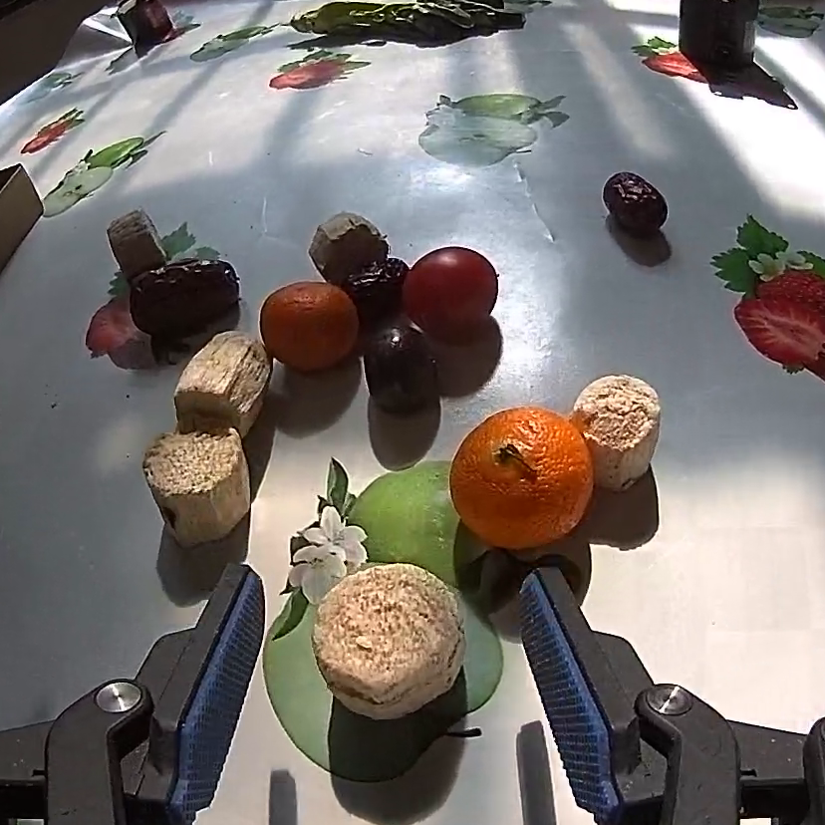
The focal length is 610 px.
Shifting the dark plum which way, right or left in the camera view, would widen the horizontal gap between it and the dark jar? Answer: right
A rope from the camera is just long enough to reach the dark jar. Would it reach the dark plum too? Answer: yes
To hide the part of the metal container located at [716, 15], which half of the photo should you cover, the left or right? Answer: right
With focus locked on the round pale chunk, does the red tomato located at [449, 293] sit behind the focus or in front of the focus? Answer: behind the focus
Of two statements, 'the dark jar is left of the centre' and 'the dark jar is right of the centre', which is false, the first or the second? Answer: the second
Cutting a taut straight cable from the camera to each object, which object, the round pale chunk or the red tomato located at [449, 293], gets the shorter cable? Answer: the round pale chunk
